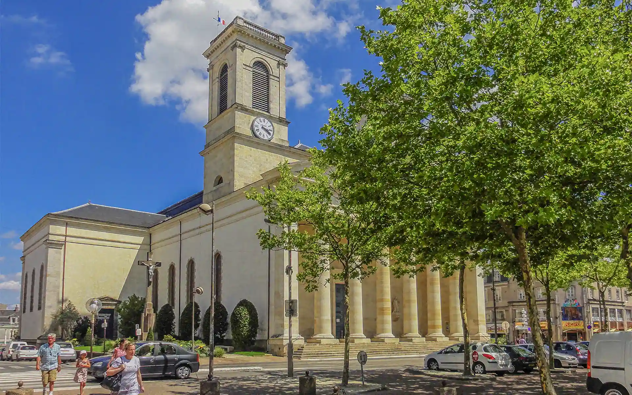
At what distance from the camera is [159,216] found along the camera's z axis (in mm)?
63594

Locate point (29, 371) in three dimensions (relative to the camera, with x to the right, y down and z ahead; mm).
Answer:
(-13996, 8514, 26453)

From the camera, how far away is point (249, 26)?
48094 millimetres

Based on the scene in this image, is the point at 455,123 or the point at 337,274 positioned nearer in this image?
the point at 455,123

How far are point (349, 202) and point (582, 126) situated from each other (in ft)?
23.3

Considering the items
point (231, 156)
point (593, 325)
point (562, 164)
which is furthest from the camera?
point (593, 325)

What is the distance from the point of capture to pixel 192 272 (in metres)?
48.8

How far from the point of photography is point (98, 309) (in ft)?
103

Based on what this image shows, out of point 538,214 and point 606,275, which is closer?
point 538,214

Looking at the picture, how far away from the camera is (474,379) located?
20.9 metres

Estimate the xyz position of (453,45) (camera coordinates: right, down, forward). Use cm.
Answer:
(352, -388, 1386)

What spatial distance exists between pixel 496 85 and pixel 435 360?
1623cm

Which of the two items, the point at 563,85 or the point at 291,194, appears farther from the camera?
the point at 291,194

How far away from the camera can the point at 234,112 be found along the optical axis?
45188 mm

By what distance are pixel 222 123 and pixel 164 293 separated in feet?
60.3

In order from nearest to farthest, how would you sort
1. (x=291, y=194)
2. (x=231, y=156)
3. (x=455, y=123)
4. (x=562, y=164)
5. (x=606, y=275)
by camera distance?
(x=562, y=164), (x=455, y=123), (x=291, y=194), (x=606, y=275), (x=231, y=156)

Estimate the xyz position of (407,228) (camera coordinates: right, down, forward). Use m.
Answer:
(2.90, 0.99, 17.12)

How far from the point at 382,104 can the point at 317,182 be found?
681cm

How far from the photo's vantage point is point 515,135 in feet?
39.8

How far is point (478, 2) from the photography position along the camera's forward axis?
15.0m

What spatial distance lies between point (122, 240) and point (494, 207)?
50095mm

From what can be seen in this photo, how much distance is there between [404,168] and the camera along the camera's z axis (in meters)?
14.6

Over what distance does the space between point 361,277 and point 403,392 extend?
5.08 meters
